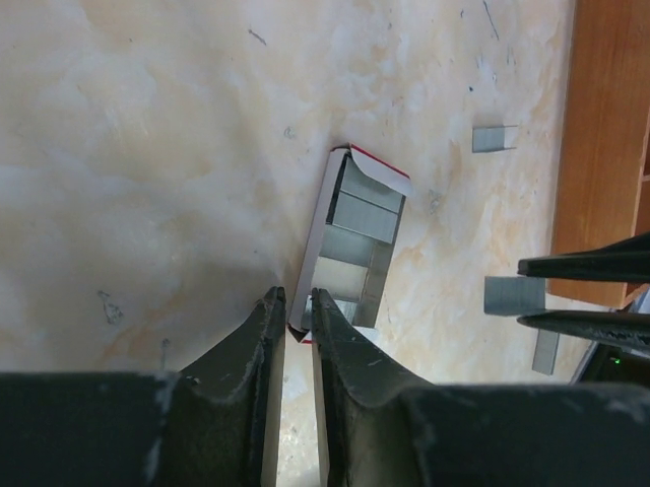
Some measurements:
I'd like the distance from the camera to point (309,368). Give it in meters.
0.170 m.
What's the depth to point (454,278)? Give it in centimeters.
24.1 cm.
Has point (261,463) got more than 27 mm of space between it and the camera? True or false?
True.
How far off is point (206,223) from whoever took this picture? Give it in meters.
0.130 m.
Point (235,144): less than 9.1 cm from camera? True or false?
False.
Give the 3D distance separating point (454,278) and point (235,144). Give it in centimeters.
15.3 cm.
